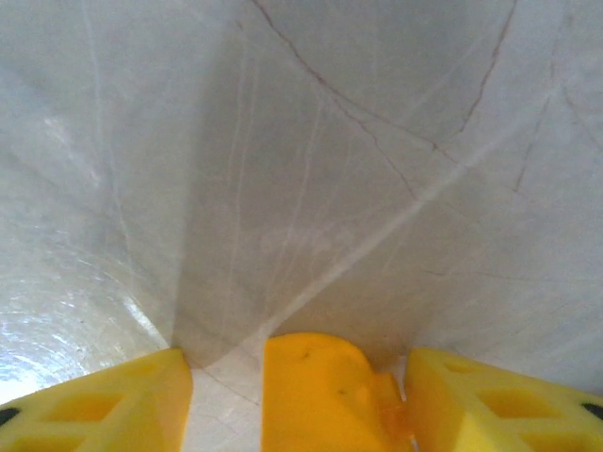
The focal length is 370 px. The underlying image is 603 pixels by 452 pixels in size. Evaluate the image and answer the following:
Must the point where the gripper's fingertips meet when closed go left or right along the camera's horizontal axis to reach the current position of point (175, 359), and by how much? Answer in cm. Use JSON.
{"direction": "left", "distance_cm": 2.8}

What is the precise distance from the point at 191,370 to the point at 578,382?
0.354 ft

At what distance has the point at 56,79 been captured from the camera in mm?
52

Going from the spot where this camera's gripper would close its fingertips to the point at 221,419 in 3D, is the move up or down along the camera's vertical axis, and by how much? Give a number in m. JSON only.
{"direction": "down", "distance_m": 0.022}

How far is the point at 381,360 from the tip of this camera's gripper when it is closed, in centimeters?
2.1

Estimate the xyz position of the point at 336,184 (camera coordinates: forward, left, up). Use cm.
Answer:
(6.3, -0.7, 0.7)

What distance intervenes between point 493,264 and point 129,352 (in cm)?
8.5

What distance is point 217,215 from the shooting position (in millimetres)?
66

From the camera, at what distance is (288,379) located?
78mm

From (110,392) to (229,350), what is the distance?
0.091 ft

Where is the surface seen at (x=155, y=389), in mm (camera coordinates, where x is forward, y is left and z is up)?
(71, 27, -32)

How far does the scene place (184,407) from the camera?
0.088 m

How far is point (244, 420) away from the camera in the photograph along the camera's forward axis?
0.110 metres

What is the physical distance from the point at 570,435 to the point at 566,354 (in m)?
0.048

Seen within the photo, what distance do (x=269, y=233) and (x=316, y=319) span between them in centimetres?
2.7

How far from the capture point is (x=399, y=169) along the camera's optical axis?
2.44 inches

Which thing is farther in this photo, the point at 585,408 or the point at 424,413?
the point at 424,413

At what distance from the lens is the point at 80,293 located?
0.252 ft

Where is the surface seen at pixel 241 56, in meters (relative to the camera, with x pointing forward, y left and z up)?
(0.051, 0.008, 0.024)

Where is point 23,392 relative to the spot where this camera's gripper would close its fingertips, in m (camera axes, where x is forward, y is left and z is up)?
(0.005, 0.074, -0.009)

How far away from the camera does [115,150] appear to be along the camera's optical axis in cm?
5.8

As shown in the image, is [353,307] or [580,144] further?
[353,307]

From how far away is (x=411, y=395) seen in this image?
3.51 inches

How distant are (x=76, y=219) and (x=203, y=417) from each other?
0.239 feet
